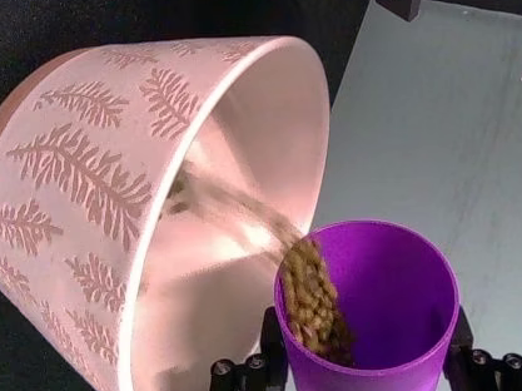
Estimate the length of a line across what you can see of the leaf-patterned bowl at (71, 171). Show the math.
Real size ≈ 10.0 cm
Edges: (65, 357), (210, 39)
Size in the image = √((210 - 65)² + (357 - 39)²) = 349 px
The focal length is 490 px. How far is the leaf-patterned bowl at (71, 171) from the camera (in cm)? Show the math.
Depth = focal length · real size / size in the image = 490 · 10.0 / 349 = 14.0 cm
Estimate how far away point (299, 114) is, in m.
0.21
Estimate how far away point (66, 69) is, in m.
0.16
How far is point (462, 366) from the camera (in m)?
0.14
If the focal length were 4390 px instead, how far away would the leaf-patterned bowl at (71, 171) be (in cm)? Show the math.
Depth = focal length · real size / size in the image = 4390 · 10.0 / 349 = 125.8 cm
